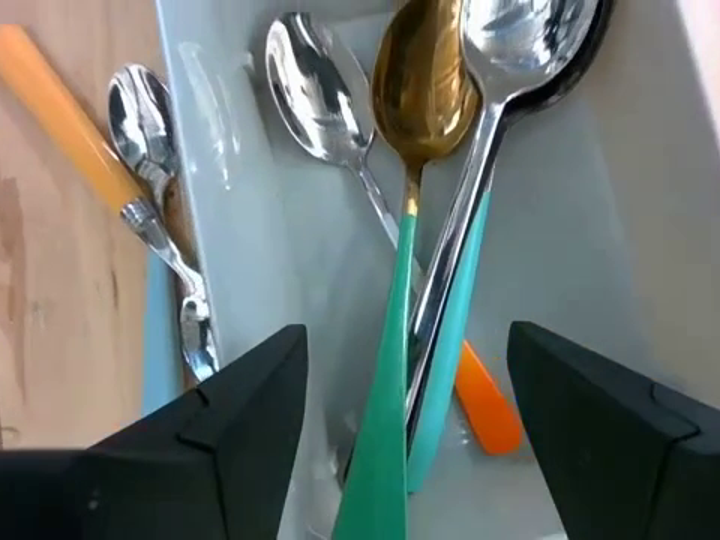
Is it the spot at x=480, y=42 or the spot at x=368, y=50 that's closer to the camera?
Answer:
the spot at x=480, y=42
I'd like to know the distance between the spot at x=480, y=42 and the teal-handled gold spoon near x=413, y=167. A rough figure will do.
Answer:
about 4 cm
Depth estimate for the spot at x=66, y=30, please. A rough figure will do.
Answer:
about 20 cm
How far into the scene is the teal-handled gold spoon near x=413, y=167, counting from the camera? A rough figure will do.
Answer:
about 17 cm
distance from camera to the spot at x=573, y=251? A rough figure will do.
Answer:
about 18 cm
